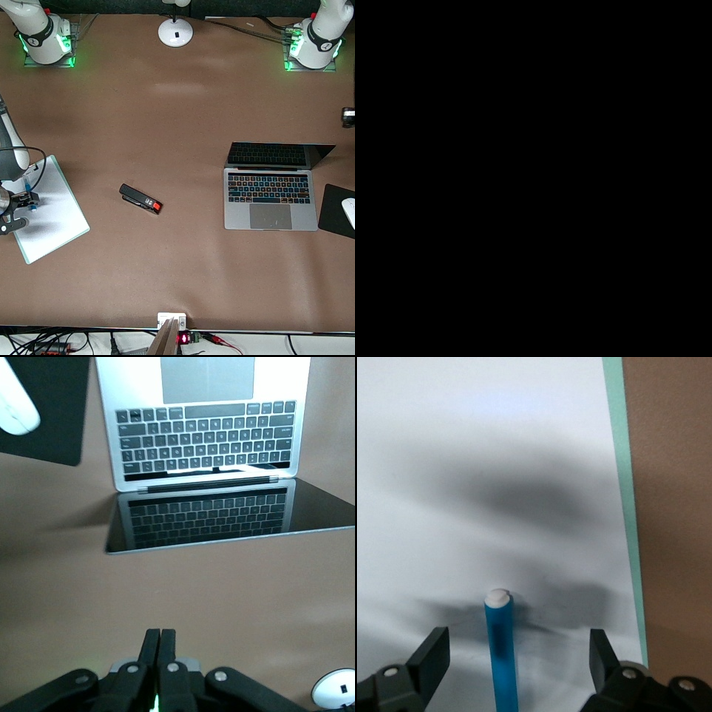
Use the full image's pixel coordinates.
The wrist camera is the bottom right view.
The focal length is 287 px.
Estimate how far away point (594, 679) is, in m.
0.136
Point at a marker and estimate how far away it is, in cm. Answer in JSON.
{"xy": [500, 653], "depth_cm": 17.9}
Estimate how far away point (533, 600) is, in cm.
18.2
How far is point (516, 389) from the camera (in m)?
0.149
